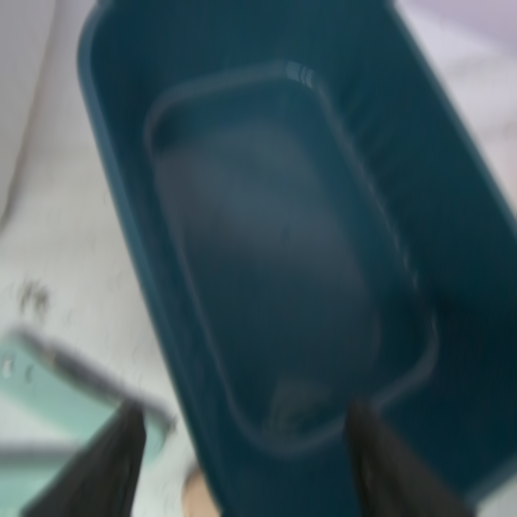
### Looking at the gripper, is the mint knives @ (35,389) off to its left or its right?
Left

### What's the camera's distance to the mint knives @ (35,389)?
14.3 cm

